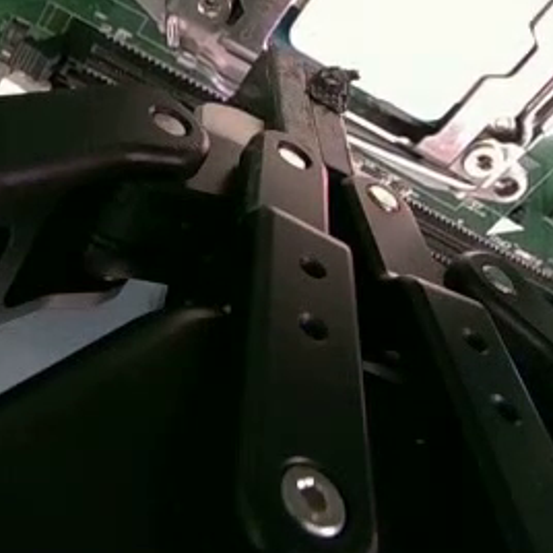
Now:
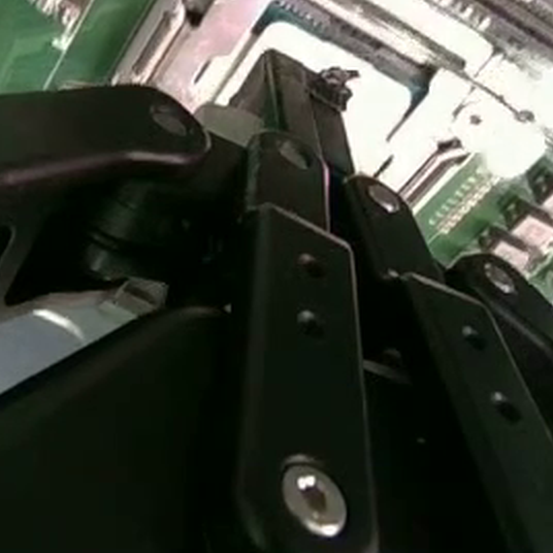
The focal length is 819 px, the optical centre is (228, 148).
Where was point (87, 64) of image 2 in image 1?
out of view
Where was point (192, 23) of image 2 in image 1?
out of view
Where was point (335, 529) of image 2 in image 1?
on the gripper
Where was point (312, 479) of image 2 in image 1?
on the gripper
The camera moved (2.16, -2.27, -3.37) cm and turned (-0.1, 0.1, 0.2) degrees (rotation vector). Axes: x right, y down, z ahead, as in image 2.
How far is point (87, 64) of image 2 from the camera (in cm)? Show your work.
Match in image 1: out of view, so can't triangulate
Estimated depth ≈ 19.5 cm
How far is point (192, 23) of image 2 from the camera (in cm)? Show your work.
Match in image 1: out of view, so can't triangulate
Estimated depth ≈ 18.1 cm
